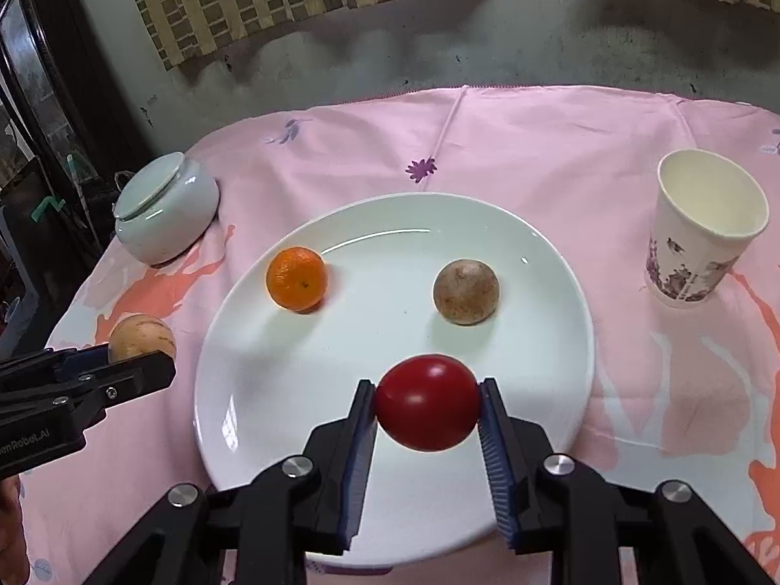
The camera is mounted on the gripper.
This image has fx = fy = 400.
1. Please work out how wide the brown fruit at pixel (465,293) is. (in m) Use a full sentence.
The real width of the brown fruit at pixel (465,293) is roughly 0.041m.
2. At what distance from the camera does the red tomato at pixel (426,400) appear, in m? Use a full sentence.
The red tomato at pixel (426,400) sits 0.111m from the camera.
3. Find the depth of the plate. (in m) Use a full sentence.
The camera sees the plate at a depth of 0.260m.
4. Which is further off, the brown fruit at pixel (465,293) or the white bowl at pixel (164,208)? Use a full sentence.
Comparing how far the brown fruit at pixel (465,293) and the white bowl at pixel (164,208) are from the camera, the farther is the white bowl.
